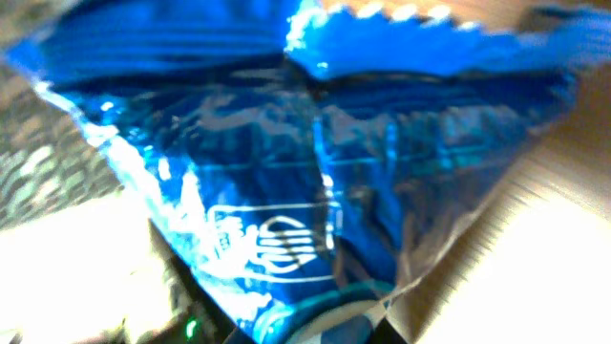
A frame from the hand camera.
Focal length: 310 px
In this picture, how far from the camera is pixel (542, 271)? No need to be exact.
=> Pixel (542, 271) sits about 11 centimetres away.
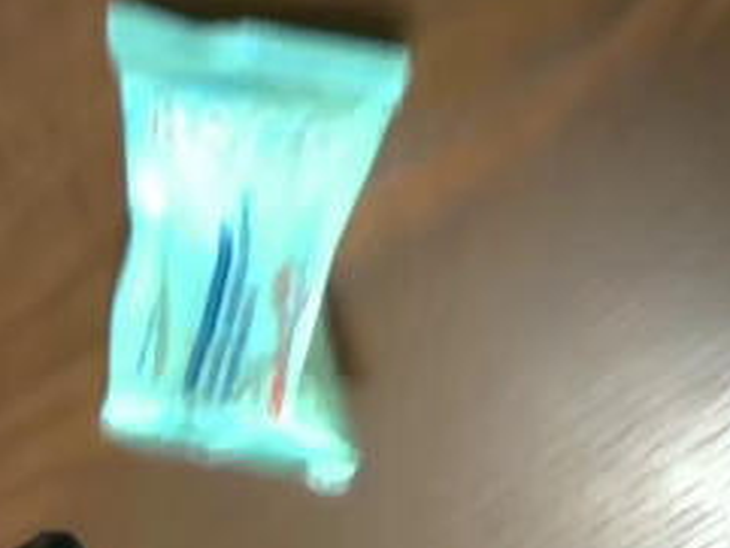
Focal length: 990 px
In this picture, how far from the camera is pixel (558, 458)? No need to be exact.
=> Pixel (558, 458) sits about 31 centimetres away.
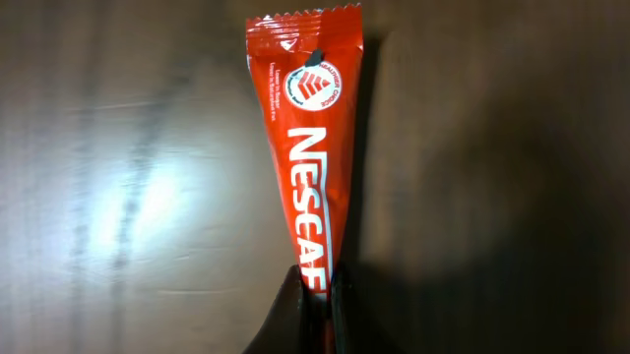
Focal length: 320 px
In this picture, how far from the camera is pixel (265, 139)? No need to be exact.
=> Pixel (265, 139) sits about 10 centimetres away.
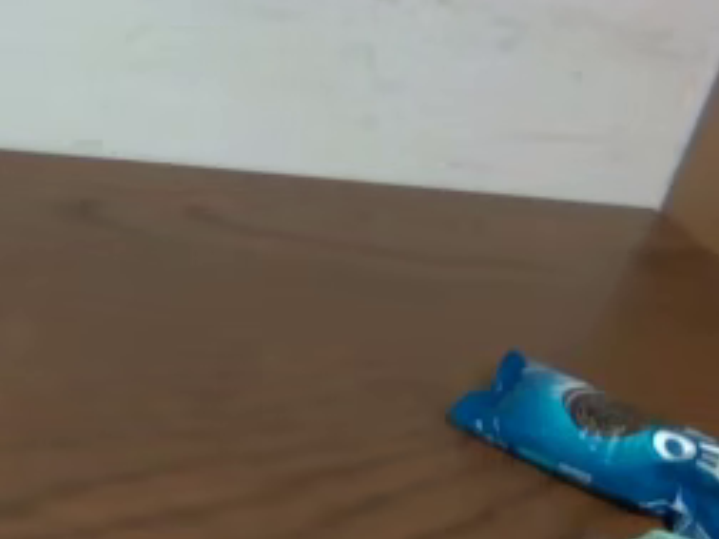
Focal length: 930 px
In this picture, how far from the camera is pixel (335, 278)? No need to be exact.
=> Pixel (335, 278) sits about 54 centimetres away.
